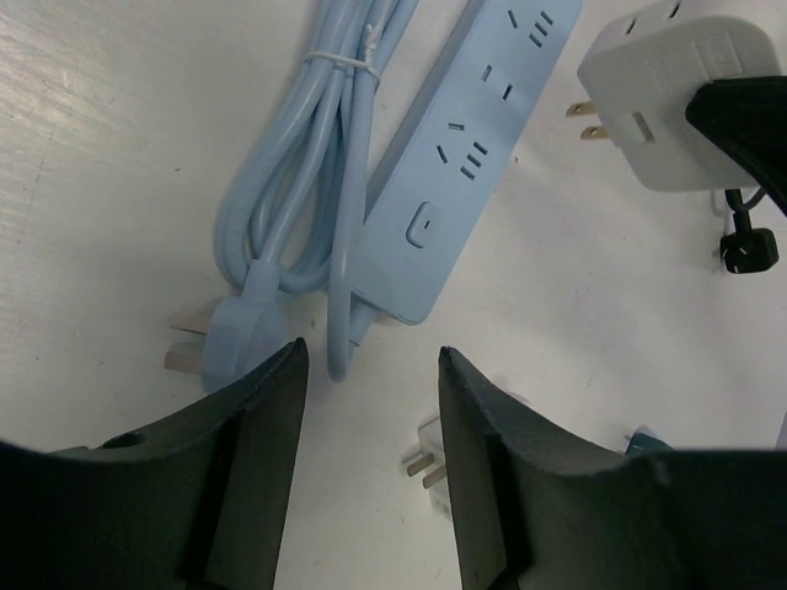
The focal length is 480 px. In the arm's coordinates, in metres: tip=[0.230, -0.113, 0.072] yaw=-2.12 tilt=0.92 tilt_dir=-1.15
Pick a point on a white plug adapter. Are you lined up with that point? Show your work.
White plug adapter: pixel (648, 62)
Where the gripper would land if lowered straight down: (343, 343)
Gap right in the image ~ 0.067 m
Gap up in the image ~ 0.088 m
Image right, in the arm's axes = (cos(yaw), sin(yaw)) = (cos(-2.12), sin(-2.12)) = (-0.522, -0.853)
Image up, in the arm's axes = (-sin(yaw), cos(yaw)) = (0.853, -0.522)
Move = gap right * image right + gap up * image up = 0.067 * (-0.522, -0.853) + 0.088 * (0.853, -0.522) = (0.040, -0.103) m
Target = tip + move = (0.230, -0.113) + (0.040, -0.103) = (0.270, -0.216) m
Distance to move = sqrt(0.040**2 + (-0.103)**2) = 0.110 m
Lined up (within 0.02 m)? 0.110 >= 0.02, so no
